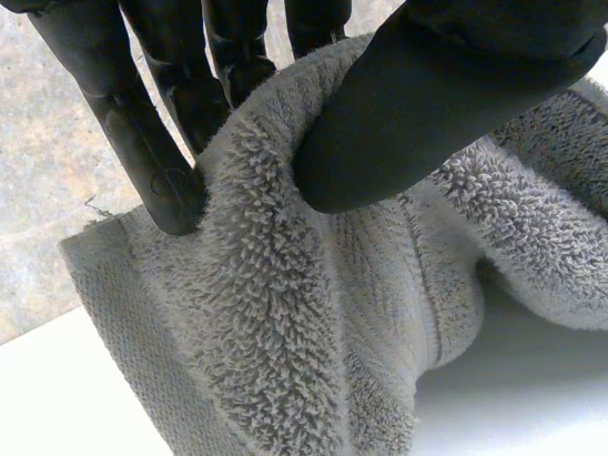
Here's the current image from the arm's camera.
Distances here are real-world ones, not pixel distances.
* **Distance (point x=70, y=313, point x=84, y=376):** 144 millimetres
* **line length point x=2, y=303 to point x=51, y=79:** 289 millimetres
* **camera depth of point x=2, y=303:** 548 millimetres
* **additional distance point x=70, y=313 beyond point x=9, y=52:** 93 millimetres
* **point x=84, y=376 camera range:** 463 millimetres
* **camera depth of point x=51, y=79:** 505 millimetres
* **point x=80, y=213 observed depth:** 556 millimetres
